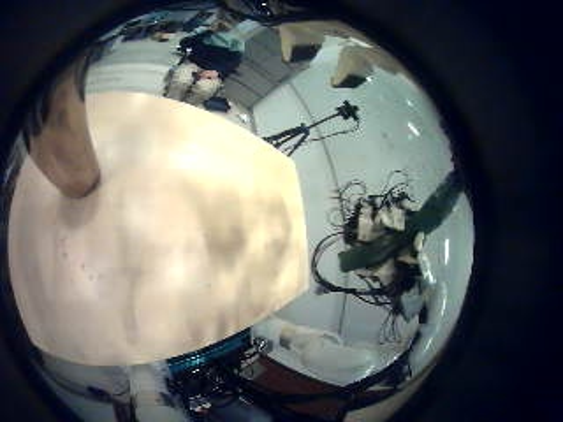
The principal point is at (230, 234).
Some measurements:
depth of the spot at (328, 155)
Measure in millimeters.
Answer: 912 mm.
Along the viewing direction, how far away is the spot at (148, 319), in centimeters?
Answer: 22.3 cm.
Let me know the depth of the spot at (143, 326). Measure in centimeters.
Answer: 21.3 cm.
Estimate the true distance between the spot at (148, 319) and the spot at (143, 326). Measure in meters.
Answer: 0.022 m.
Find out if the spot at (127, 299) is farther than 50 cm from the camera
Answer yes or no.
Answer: No.
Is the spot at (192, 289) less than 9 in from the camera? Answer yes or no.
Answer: No.
